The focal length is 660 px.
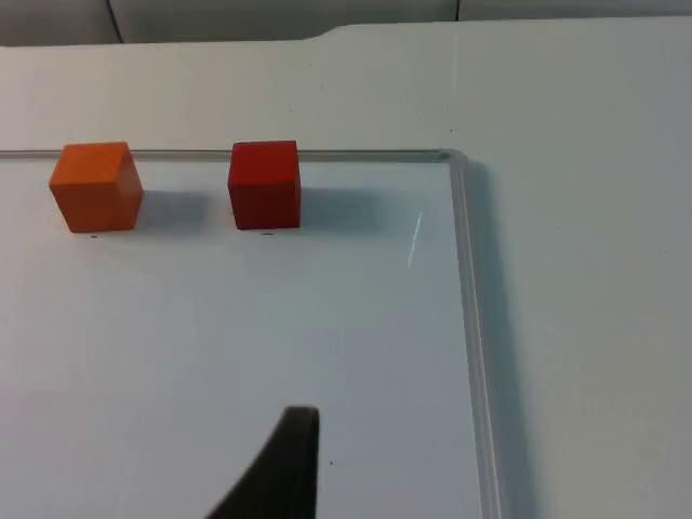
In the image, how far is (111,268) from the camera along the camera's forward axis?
50.1 centimetres

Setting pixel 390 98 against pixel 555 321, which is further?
pixel 390 98

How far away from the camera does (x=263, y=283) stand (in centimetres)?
48.5

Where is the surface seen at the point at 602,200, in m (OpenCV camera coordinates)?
(0.210, -0.063, 0.540)

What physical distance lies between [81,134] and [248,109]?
0.157 meters

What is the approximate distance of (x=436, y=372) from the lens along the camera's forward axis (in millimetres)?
430

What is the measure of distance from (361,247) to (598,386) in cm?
19.4

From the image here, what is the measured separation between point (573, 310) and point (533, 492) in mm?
142

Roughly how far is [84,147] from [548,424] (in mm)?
391

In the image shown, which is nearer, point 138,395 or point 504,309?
point 138,395

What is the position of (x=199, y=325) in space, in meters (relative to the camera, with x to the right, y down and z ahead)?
(-0.102, 0.033, 0.461)

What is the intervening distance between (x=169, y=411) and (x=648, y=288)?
1.123ft

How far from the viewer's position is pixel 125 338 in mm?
456

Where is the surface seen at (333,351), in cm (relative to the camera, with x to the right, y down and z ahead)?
(-0.8, 5.0, 44.3)

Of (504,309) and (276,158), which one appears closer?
(504,309)

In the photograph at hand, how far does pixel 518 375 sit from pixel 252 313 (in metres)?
0.186

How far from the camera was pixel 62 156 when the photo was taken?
1.653ft

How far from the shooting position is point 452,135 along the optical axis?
60.5 centimetres

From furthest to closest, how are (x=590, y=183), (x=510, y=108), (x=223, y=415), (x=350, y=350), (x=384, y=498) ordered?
1. (x=510, y=108)
2. (x=590, y=183)
3. (x=350, y=350)
4. (x=223, y=415)
5. (x=384, y=498)

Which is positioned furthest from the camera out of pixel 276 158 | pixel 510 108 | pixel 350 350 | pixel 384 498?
pixel 510 108

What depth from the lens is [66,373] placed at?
440mm

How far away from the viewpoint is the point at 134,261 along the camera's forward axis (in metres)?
0.506

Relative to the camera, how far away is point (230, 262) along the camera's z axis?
0.501 meters
